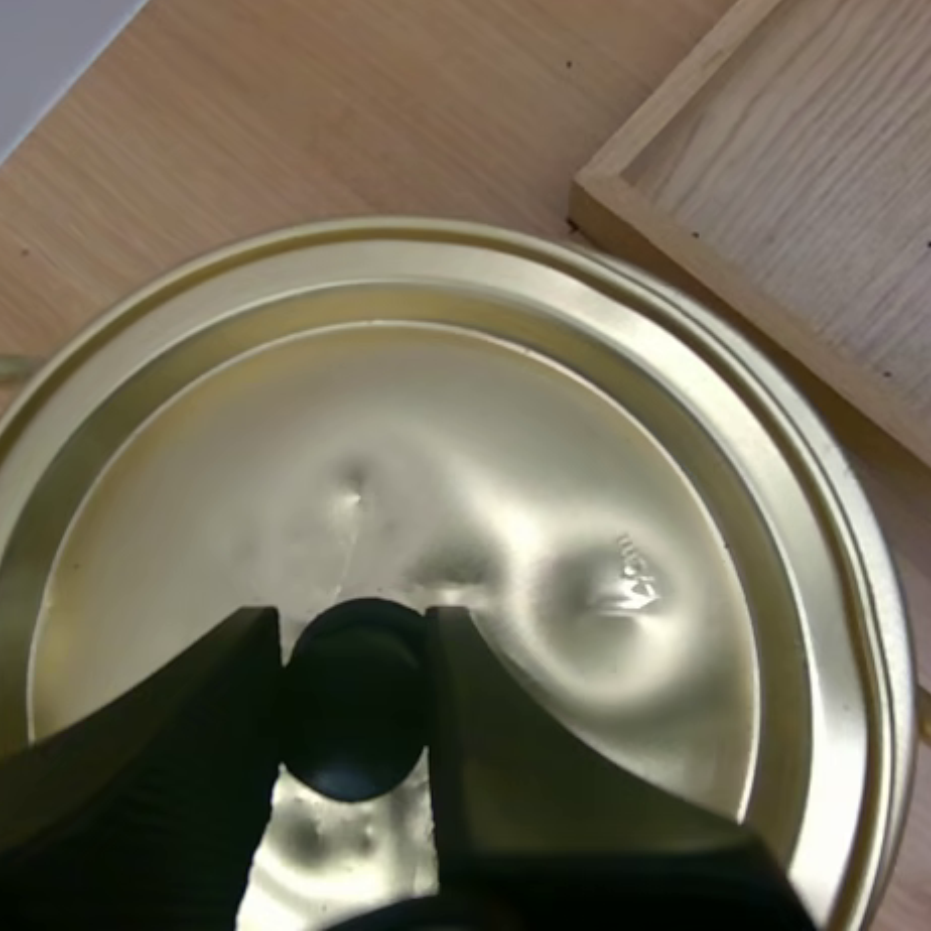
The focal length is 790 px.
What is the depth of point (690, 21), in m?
0.222
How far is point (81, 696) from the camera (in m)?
0.148
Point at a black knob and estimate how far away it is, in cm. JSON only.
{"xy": [357, 708], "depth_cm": 11.7}
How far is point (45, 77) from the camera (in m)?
0.241
